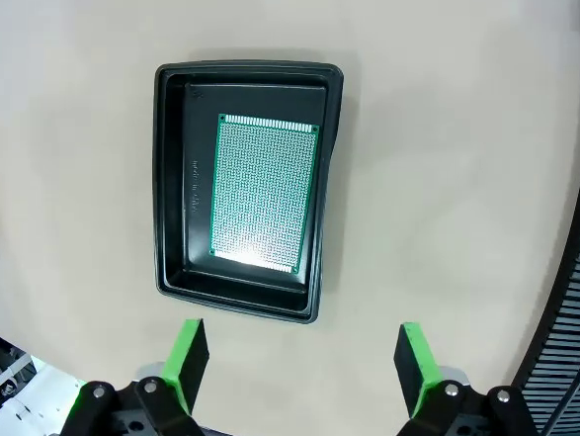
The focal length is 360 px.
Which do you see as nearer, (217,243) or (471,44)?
(471,44)

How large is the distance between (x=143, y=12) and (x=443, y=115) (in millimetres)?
266

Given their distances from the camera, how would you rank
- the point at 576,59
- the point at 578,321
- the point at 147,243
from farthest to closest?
the point at 147,243 > the point at 578,321 > the point at 576,59

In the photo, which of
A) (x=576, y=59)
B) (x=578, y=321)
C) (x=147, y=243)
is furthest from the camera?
(x=147, y=243)

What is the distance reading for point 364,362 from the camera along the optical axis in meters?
0.30

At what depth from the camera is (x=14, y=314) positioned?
0.43 m

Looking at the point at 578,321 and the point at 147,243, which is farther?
the point at 147,243

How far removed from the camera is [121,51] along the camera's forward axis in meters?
0.27

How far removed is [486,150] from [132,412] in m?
0.26

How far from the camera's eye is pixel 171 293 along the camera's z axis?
11.21 inches

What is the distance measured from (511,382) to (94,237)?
0.45m

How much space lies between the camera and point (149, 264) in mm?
323

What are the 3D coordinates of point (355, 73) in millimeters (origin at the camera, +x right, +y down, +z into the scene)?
(47, -104, 238)

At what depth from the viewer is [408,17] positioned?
0.22 metres

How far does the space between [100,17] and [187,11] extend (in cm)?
10.2

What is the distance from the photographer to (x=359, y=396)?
30.8 centimetres

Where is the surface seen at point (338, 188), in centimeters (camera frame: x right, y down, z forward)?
(3.6, -2.2, 26.3)

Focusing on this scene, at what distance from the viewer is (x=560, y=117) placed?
0.21m

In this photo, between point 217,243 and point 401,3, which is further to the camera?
point 217,243

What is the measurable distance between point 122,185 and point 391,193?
24.1 centimetres

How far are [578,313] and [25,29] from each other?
646 millimetres

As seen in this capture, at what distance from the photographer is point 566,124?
0.20m

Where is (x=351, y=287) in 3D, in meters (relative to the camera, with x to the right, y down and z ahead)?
(0.050, 0.056, 0.281)
